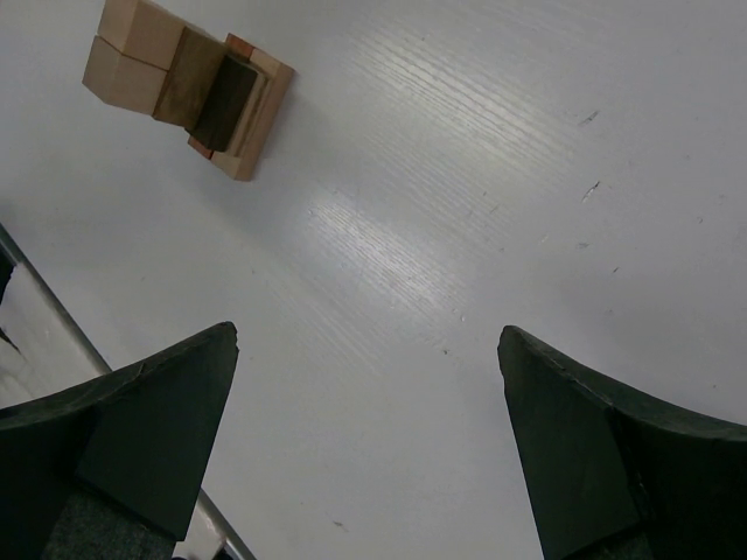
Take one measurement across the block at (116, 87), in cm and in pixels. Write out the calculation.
Actual size ≈ 2.9 cm
Edge pixels: (108, 104), (132, 58)
Size in pixels = √((132 − 108)² + (104 − 58)²) = 52 px
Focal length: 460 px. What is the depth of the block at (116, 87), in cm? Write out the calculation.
Depth = focal length × actual size / size in pixels = 460 × 2.9 / 52 = 25.7 cm
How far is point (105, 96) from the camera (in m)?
0.259
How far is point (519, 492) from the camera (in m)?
0.262
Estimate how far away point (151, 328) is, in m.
0.418
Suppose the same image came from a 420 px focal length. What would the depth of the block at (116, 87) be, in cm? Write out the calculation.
Depth = focal length × actual size / size in pixels = 420 × 2.9 / 52 = 23.4 cm
